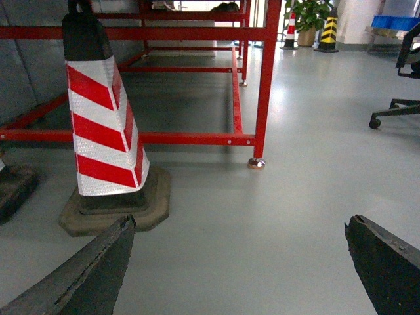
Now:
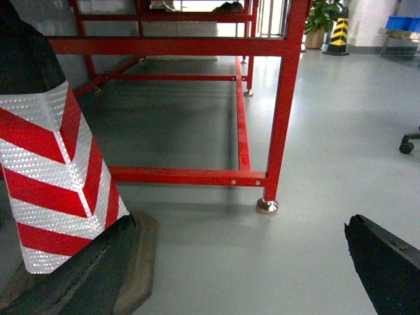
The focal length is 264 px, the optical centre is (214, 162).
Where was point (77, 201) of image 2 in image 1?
[119, 138]
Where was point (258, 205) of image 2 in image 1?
[249, 163]
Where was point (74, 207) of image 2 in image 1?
[117, 143]
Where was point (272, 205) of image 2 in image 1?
[260, 162]
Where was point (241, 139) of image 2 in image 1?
[235, 113]
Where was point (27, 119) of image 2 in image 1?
[91, 77]
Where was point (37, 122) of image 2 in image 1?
[98, 80]
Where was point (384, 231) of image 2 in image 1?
on the gripper
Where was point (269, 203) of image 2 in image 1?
[258, 160]
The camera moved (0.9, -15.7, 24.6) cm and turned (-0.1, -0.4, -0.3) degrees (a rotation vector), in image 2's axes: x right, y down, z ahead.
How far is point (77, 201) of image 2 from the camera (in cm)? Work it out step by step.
Match in image 1: (119, 138)
Lens distortion: small
With the camera's turn undone = (119, 138) rotated by (0.1, 0.4, 0.3) degrees = (121, 137)
Shift in y = 137 - 201 = -64 px
Pixels from centre = 137 - 162 = -25 px
Depth = (focal length * move down - pixels from centre * move ahead) / shift = (264 * (-15.7) - (-25) * 24.6) / (-64) = (-4144.8 - (-615)) / (-64) = -3529.8 / (-64) = 55.2 cm
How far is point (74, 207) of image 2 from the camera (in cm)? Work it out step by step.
Match in image 1: (117, 143)
Lens distortion: small
With the camera's turn undone = (117, 143) rotated by (0.1, 0.4, 0.3) degrees = (119, 142)
Shift in y = 142 - 207 = -65 px
Pixels from centre = 142 - 162 = -20 px
Depth = (focal length * move down - pixels from centre * move ahead) / shift = (264 * (-15.7) - (-20) * 24.6) / (-65) = (-4144.8 - (-492)) / (-65) = -3652.8 / (-65) = 56.2 cm
